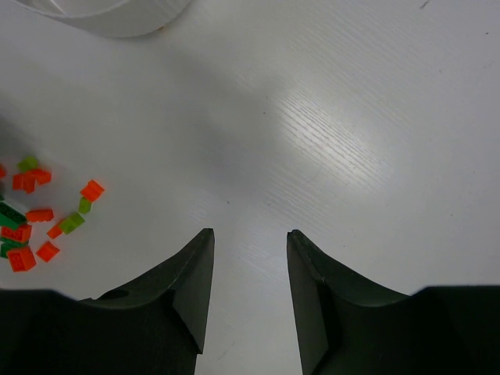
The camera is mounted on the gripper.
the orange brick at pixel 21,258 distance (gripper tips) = 11.8 inches.
